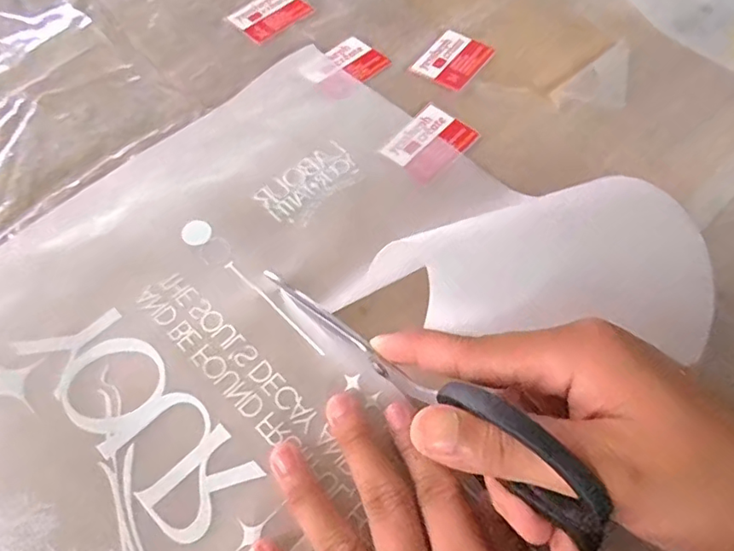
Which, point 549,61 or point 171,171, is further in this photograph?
point 549,61

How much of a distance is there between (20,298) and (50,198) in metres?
0.066

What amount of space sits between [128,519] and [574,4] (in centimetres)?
41.7

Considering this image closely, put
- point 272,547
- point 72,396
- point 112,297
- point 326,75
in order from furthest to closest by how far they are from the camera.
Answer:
1. point 326,75
2. point 112,297
3. point 72,396
4. point 272,547

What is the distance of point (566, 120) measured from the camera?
1.134ft

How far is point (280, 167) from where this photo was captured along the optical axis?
32.3 cm

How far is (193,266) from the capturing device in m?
0.290

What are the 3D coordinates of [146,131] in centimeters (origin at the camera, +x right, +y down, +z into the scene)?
(-13.3, -8.6, 33.8)

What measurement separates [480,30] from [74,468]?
359 mm

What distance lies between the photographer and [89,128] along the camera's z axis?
0.339 m

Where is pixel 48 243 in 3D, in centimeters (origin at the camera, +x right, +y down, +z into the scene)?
(-16.5, -1.7, 29.1)

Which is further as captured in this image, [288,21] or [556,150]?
[288,21]

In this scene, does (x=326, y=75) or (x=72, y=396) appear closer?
(x=72, y=396)

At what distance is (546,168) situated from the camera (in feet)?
1.078

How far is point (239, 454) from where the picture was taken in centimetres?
24.8

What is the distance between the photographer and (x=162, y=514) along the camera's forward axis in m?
0.234

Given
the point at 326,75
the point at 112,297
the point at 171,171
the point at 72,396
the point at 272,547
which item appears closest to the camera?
the point at 272,547

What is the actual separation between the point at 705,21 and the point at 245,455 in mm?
419

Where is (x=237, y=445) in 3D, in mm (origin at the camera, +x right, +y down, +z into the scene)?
(-58, 75, 250)

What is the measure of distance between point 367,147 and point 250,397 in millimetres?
161

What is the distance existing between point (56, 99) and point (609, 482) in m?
0.366

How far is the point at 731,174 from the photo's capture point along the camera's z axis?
1.065ft

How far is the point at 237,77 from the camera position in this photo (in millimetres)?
364
